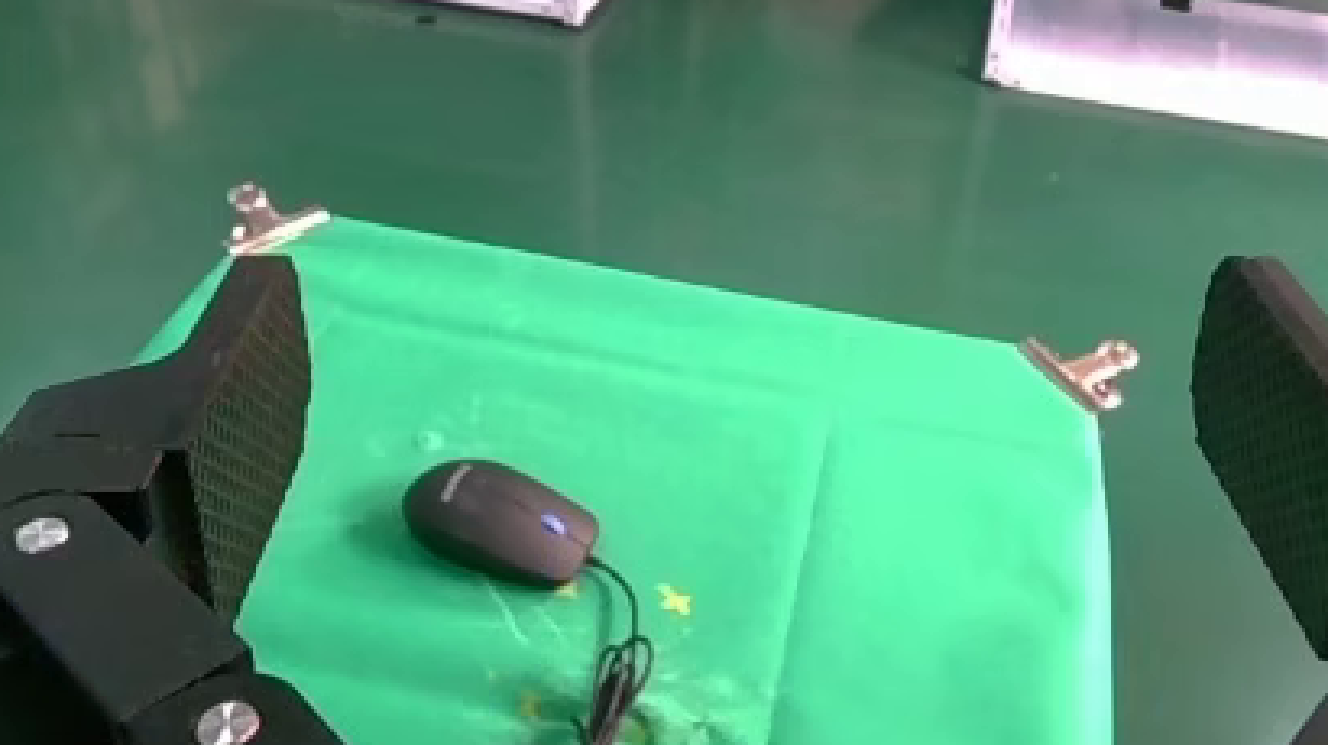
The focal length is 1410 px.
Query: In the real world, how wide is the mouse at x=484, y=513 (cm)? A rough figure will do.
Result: Roughly 5 cm.
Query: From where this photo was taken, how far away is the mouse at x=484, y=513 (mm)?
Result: That's 711 mm.
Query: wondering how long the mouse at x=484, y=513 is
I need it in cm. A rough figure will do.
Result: Around 10 cm long.
